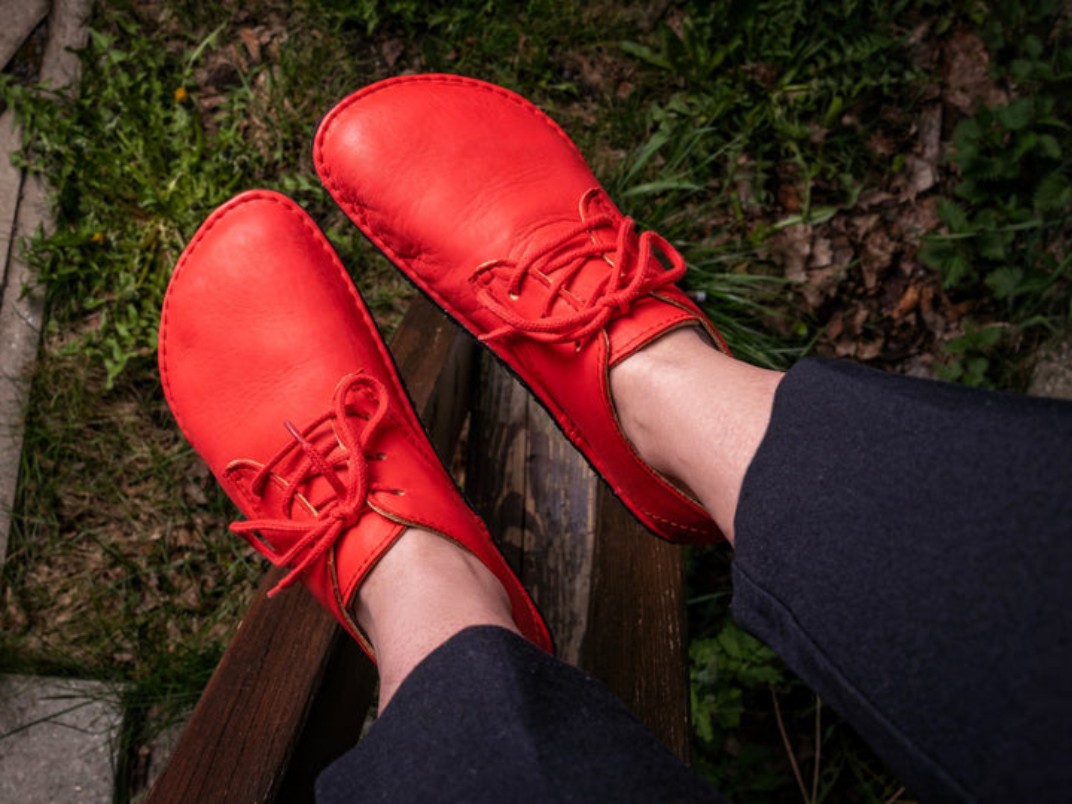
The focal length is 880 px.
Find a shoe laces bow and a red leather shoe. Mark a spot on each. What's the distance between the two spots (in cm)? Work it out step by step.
Shoe laces bow: pixel (326, 468), depth ≈ 37.8 cm
Red leather shoe: pixel (302, 405), depth ≈ 40.8 cm
Offset across the image ≈ 3.2 cm
Depth offset = 40.8 - 37.8 = 3.0 cm
Straight-line distance = √(offset across the image² + depth offset²) = √(3.2² + 3.0²) = 4.4 cm
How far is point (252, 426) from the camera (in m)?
0.41
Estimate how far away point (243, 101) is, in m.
0.56
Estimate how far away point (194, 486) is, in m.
0.53
